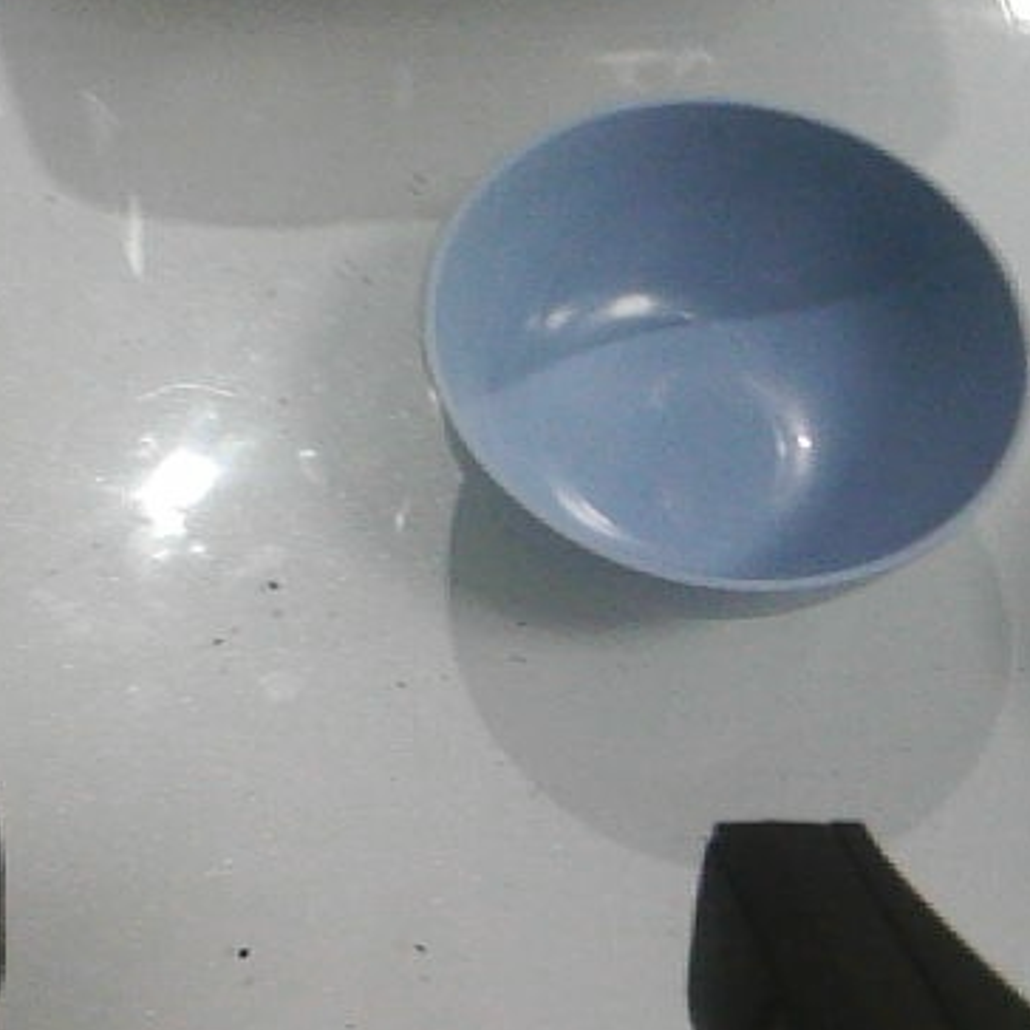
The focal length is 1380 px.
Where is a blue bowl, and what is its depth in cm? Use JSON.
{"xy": [722, 340], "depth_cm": 36.8}
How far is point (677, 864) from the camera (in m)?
0.311
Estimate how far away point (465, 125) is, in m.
0.408
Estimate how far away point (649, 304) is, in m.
0.369
